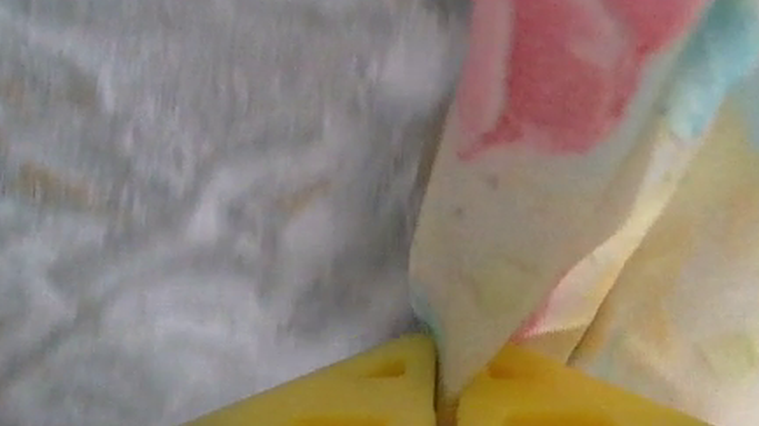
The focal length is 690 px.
The arm's lateral step to align the jaws with the cloth at [698, 197] is 1.8 in right.
Counting only the direction the gripper points, the cloth at [698, 197] is ahead of the jaw tips by 1.4 in.
